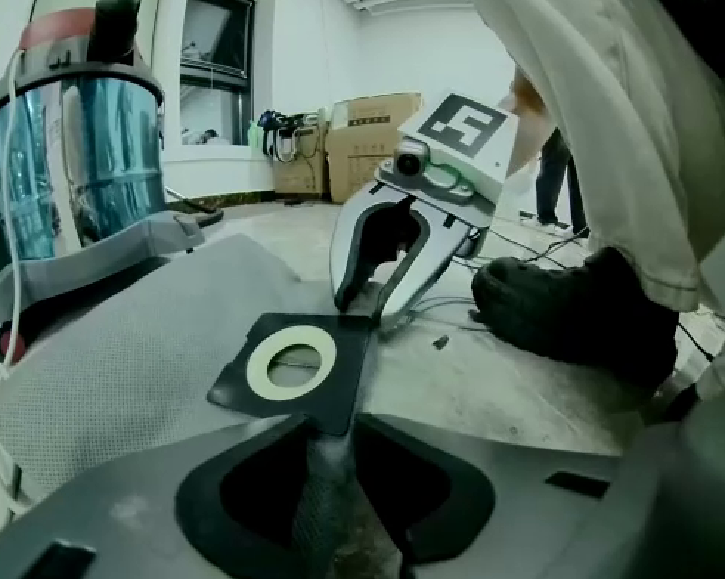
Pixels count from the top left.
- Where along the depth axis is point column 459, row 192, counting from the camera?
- 16.1 centimetres.
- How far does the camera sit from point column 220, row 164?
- 119.4 centimetres.
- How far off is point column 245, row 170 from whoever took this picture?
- 137.8 centimetres.
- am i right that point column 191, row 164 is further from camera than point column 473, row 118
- Yes.
